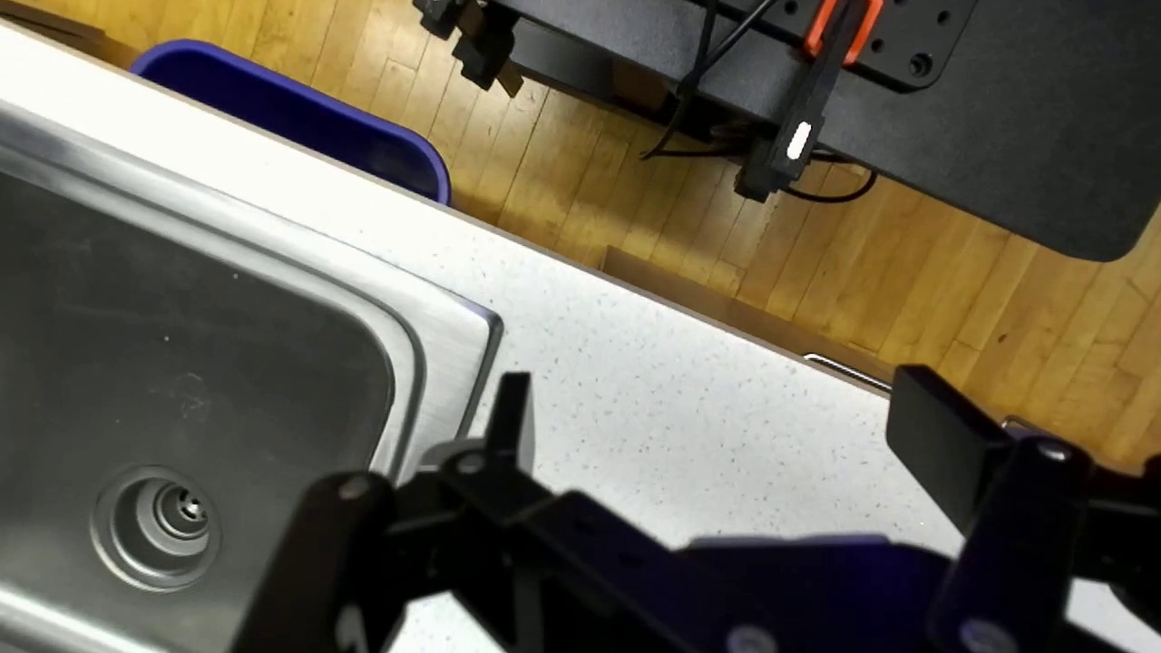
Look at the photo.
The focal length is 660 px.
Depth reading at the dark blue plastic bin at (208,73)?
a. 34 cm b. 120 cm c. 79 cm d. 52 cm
c.
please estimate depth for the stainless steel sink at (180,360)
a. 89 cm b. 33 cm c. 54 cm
c.
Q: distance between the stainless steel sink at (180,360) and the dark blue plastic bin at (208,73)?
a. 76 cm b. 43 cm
b.
